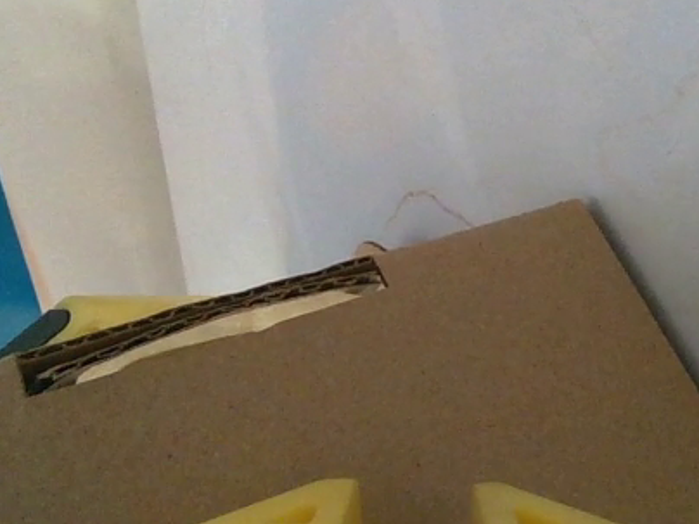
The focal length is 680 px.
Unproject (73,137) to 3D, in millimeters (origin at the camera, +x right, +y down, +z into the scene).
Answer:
(-238, -108, 608)

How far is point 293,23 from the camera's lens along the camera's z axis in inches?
10.55

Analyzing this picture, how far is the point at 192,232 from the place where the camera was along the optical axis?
57.8 cm

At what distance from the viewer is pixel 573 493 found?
10.6cm

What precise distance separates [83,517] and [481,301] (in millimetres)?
75

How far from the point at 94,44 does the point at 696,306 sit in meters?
0.570

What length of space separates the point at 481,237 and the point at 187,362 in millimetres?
61

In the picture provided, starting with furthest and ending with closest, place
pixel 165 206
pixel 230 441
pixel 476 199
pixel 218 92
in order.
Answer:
pixel 165 206
pixel 218 92
pixel 476 199
pixel 230 441

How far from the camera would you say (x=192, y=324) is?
0.407ft

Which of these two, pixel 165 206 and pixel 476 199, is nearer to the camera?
pixel 476 199

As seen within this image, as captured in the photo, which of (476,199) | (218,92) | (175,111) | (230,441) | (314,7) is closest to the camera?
(230,441)

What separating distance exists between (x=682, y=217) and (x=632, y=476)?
0.160 ft

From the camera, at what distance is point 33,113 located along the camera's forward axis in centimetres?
58.7

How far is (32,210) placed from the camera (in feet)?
2.030

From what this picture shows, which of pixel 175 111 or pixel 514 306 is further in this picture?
pixel 175 111

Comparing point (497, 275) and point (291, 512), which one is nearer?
point (291, 512)

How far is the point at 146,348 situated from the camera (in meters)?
0.122

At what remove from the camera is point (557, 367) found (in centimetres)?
11.8

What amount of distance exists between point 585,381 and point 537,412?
0.037 ft

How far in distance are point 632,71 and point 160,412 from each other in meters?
0.105

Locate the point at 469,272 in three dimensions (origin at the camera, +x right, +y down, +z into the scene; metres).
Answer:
(0.023, 0.002, 0.130)

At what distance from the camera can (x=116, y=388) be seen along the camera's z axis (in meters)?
0.117

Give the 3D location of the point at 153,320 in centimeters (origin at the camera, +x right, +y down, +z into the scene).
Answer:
(-3.5, 1.1, 12.6)
